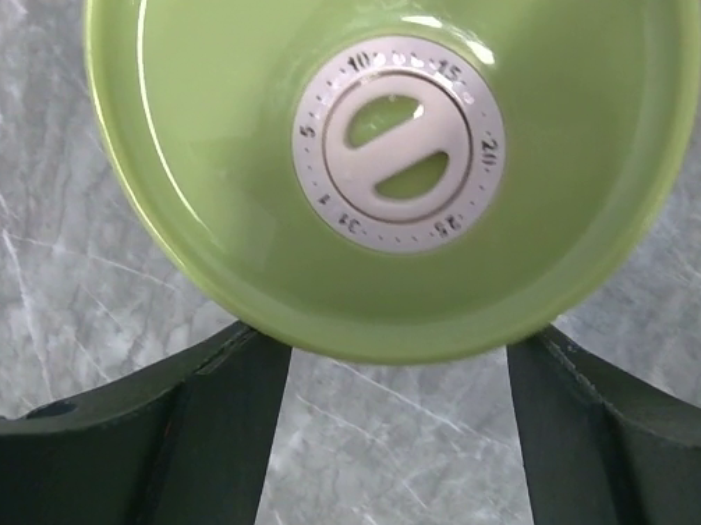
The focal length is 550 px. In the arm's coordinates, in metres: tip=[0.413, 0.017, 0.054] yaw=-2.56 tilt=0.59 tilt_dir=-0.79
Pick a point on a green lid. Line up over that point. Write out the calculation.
Green lid: pixel (396, 132)
Where the gripper would land: (398, 316)
Offset right in the picture ≈ 0.004 m
Offset up in the picture ≈ 0.052 m
Picture right, in the arm's axes = (cos(yaw), sin(yaw)) = (cos(-2.56), sin(-2.56)) = (-0.836, -0.549)
Picture up, in the arm's axes = (-sin(yaw), cos(yaw)) = (0.549, -0.836)
Move = offset right × picture right + offset up × picture up = 0.004 × (-0.836, -0.549) + 0.052 × (0.549, -0.836) = (0.025, -0.046) m
New position = tip + move = (0.413, 0.017) + (0.025, -0.046) = (0.438, -0.029) m
Length of the move = √(0.025² + (-0.046)²) = 0.052 m
Lined up to begin with (within 0.02 m)? 0.052 ≥ 0.02, so no
